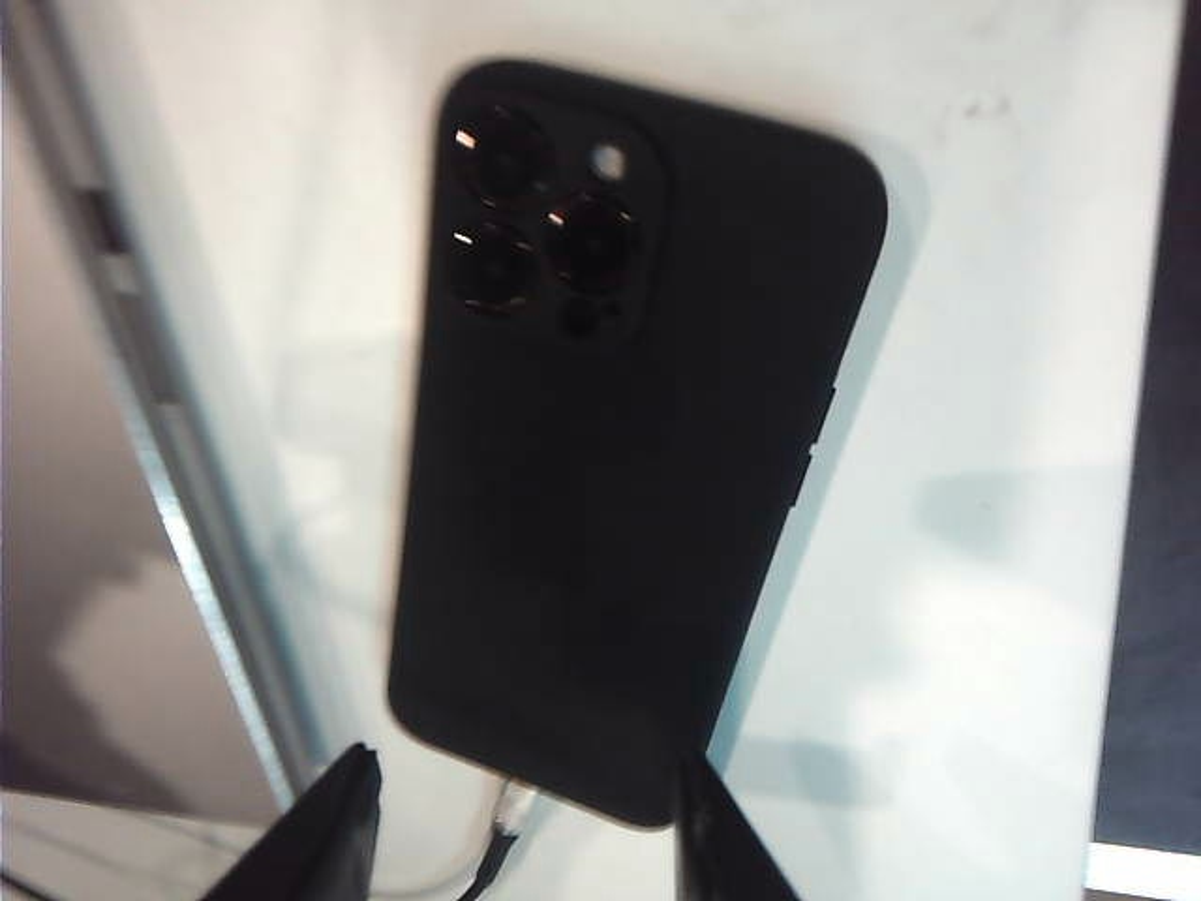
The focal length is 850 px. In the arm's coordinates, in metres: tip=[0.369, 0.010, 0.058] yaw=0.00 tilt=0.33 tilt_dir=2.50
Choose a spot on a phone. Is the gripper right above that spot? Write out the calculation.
Phone: at (629, 453)
Spot straight below the gripper: (685, 493)
Error right in the image ≈ -0.011 m
Error up in the image ≈ 0.008 m
Image right, in the arm's axes = (cos(yaw), sin(yaw)) = (cos(0.00), sin(0.00)) = (1.000, 0.000)
Image up, in the arm's axes = (-sin(yaw), cos(yaw)) = (0.000, 1.000)
Move = error right × image right + error up × image up = -0.011 × (1.000, 0.000) + 0.008 × (0.000, 1.000) = (-0.011, 0.008) m
Goal = tip + move = (0.369, 0.010) + (-0.011, 0.008) = (0.358, 0.018) m
Length of the move = √((-0.011)² + 0.008²) = 0.014 m
Lined up (within 0.02 m)? 0.014 < 0.02, so yes
